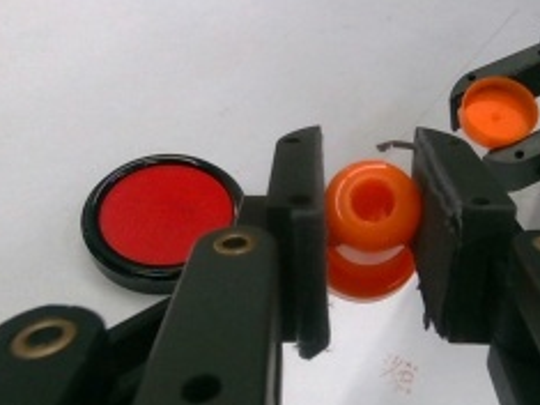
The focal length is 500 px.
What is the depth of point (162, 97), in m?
0.275
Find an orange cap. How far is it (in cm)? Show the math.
Location: (497, 111)
Endpoints: (460, 123), (535, 99)
Size in pixels = √((535 − 460)² + (123 − 99)²) = 79 px
Physical size ≈ 2.7 cm
Depth = focal length × physical size ÷ size in pixels = 500 × 2.7 ÷ 79 = 17.1 cm
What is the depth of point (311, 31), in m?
0.343
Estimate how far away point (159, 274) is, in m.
0.195
